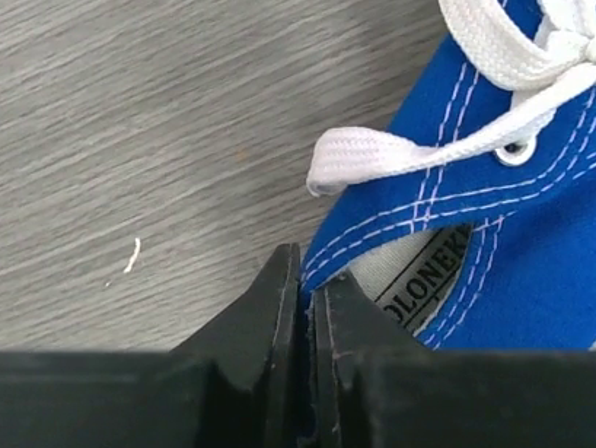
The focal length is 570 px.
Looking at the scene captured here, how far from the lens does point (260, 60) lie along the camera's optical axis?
16.7 cm

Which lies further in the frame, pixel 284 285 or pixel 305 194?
pixel 305 194

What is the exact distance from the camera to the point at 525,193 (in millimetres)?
138

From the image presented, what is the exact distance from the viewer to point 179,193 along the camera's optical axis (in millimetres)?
176

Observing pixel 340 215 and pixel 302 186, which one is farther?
pixel 302 186

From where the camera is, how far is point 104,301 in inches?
7.27

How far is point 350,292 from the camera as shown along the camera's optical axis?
10.8 centimetres

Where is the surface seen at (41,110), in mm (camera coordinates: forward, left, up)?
(178, 80, 35)

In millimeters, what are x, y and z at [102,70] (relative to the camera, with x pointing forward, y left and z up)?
(173, 60, 47)

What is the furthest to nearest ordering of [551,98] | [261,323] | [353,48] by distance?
1. [353,48]
2. [551,98]
3. [261,323]

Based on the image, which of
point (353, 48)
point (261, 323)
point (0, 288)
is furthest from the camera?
point (0, 288)

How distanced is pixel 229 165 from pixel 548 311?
9.8 centimetres

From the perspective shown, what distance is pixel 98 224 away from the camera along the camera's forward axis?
0.181m

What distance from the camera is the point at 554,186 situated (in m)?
0.139

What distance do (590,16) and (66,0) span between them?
0.478ft

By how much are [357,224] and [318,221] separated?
0.140 ft

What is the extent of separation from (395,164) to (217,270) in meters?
0.076

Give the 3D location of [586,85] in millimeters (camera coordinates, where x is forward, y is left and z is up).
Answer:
(121, -63, 30)

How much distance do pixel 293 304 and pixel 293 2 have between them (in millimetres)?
98

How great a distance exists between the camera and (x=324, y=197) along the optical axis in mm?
171

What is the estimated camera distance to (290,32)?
0.165m

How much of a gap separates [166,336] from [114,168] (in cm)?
5.5

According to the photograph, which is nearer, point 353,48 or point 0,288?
point 353,48
